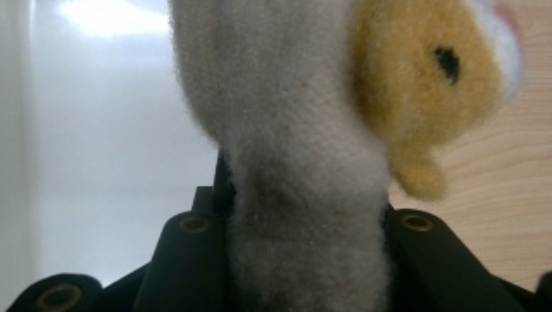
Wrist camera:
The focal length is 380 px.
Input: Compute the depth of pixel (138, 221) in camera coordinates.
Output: Around 25.0 centimeters.
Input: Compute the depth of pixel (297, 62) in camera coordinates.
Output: Around 7.1 centimeters.
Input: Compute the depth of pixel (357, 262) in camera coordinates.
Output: Around 7.0 centimeters.
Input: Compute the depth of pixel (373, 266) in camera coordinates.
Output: Around 7.0 centimeters.
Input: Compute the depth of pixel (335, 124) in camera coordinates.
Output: Around 7.2 centimeters.
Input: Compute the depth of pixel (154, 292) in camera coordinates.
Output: Around 5.9 centimeters.
